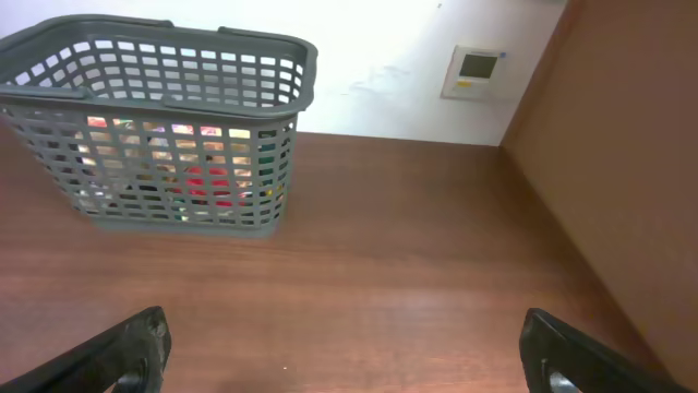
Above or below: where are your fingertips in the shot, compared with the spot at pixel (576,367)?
above
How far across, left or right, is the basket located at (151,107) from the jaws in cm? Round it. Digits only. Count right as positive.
-23
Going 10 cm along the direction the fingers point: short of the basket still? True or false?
true
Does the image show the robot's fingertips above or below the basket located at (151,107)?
below
